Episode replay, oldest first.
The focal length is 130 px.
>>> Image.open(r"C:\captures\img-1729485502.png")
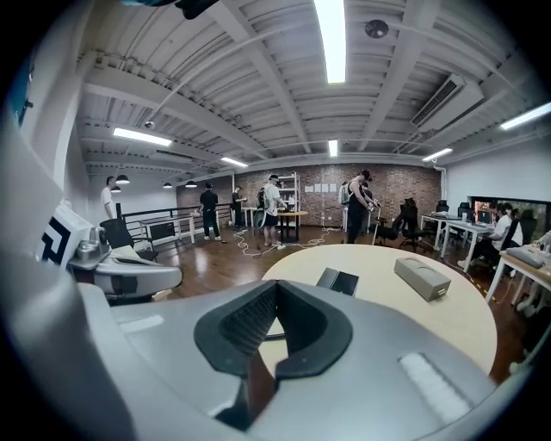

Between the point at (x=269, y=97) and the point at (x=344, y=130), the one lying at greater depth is the point at (x=344, y=130).
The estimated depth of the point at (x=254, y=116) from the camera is 2.5 meters.
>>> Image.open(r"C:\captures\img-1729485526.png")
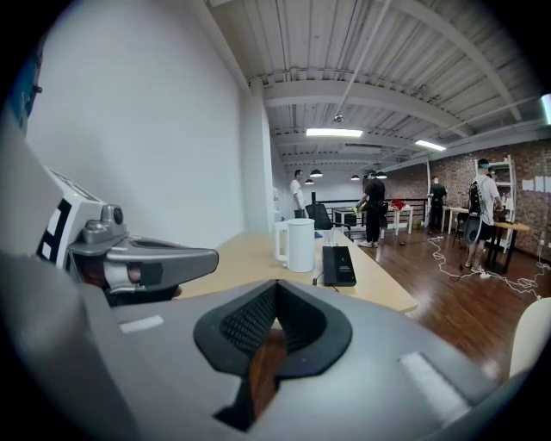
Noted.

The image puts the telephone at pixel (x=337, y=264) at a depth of 0.5 meters.
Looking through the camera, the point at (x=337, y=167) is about 4.7 meters away.
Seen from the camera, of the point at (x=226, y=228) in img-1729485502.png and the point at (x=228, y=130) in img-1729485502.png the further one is the point at (x=226, y=228) in img-1729485502.png.
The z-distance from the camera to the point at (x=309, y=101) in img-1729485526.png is 1.6 meters.
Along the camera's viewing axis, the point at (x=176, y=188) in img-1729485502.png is 5.0 meters out.
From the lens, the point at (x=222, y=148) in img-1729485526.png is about 1.0 meters away.
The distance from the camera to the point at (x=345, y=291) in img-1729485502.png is 0.3 meters.
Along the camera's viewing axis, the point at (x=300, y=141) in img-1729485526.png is 3.4 meters out.
